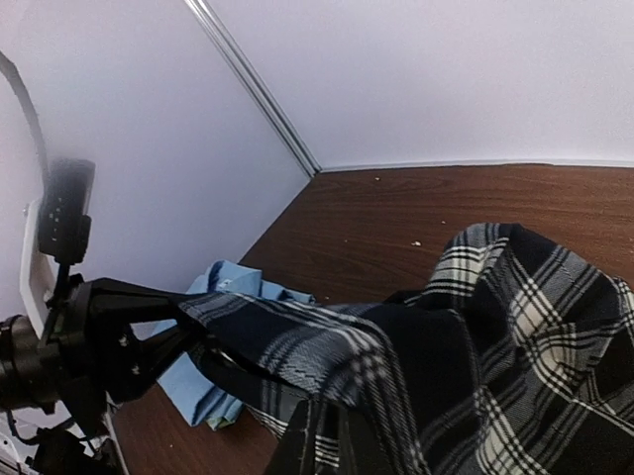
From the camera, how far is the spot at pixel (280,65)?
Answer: ~63.1 cm
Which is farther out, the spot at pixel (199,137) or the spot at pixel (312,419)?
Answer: the spot at pixel (199,137)
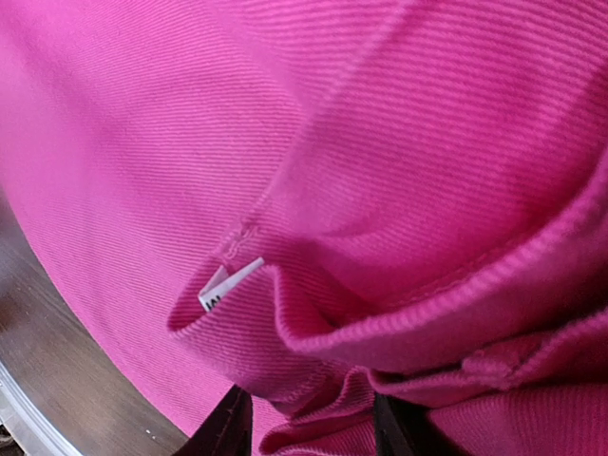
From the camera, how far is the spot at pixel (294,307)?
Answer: ~7.6 cm
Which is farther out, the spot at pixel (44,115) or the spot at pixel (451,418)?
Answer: the spot at pixel (44,115)
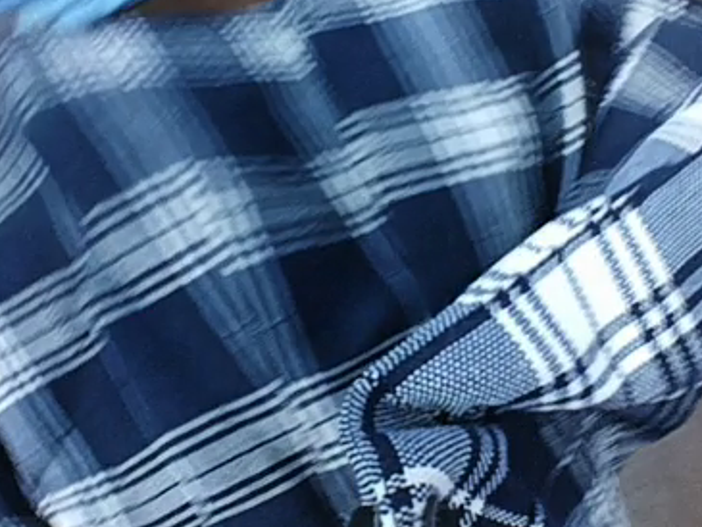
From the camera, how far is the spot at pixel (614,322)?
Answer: ~15.0 cm
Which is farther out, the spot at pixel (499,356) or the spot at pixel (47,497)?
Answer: the spot at pixel (47,497)
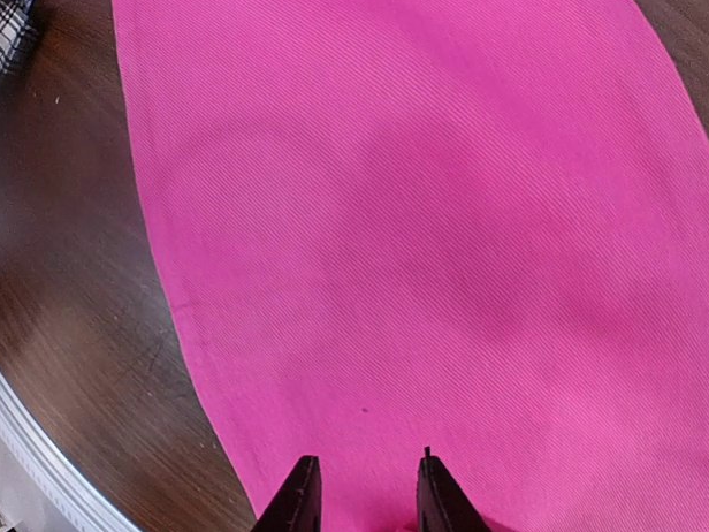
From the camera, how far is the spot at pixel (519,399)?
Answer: ~13.9 cm
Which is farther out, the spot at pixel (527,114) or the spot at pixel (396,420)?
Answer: the spot at pixel (396,420)
